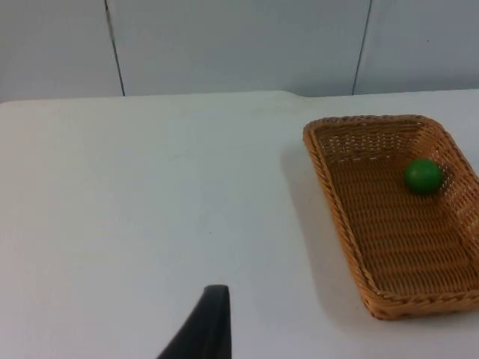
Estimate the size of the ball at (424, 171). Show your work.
True size ≈ 4.5 cm
Opposite edges: (424, 158), (424, 194)
Size in pixels = 194 - 158 = 36 px
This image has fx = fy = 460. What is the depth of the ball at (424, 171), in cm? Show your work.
Distance = focal length * true size / size in pixels = 460 * 4.5 / 36 = 57.5 cm
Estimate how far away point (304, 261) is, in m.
0.533
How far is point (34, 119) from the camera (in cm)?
74.1
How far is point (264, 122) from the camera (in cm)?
74.7
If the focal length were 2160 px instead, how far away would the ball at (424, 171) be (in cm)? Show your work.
Distance = focal length * true size / size in pixels = 2160 * 4.5 / 36 = 270.0 cm
